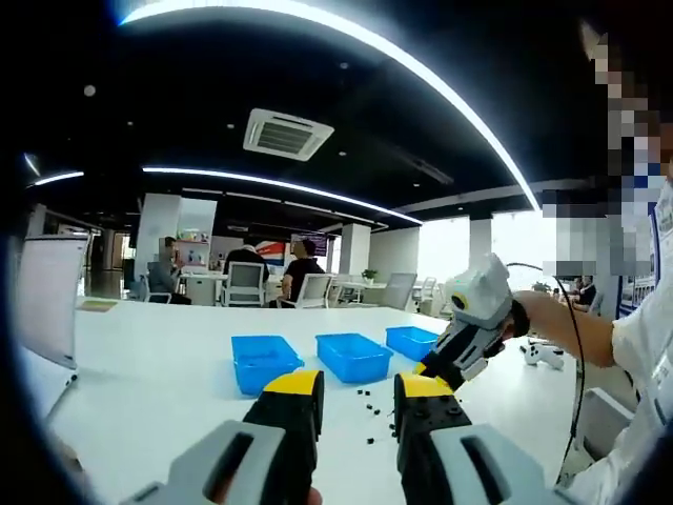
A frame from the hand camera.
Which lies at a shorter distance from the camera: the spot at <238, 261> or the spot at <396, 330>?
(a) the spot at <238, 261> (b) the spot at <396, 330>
b
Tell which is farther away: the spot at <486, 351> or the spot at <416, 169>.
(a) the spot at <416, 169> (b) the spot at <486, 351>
a
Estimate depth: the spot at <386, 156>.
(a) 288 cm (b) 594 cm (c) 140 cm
a
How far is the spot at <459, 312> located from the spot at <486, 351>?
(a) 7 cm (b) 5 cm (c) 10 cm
a
